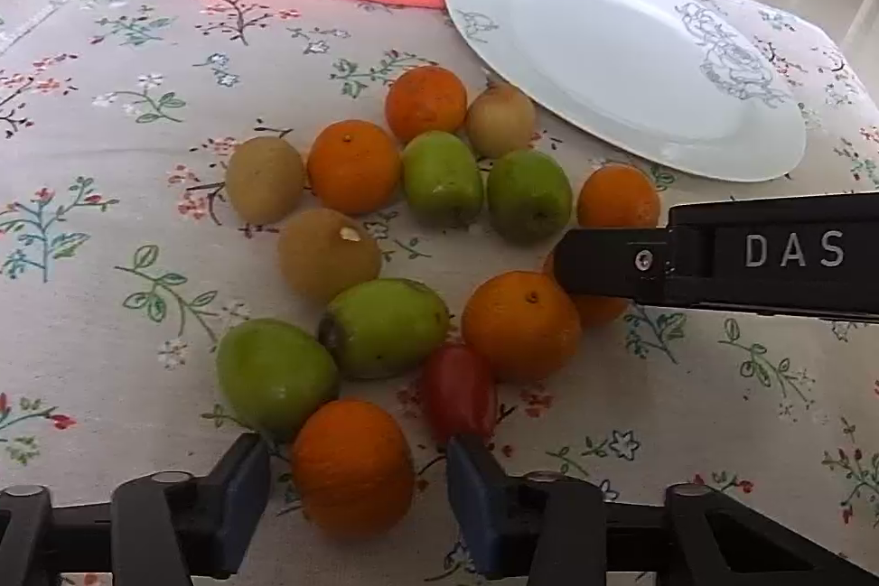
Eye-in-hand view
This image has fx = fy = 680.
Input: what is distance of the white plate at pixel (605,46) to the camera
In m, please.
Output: about 0.326 meters
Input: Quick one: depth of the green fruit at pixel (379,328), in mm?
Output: about 177 millimeters
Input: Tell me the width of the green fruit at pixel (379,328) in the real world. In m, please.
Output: about 0.035 meters
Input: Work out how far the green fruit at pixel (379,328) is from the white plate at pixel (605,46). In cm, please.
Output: about 23.8 centimeters
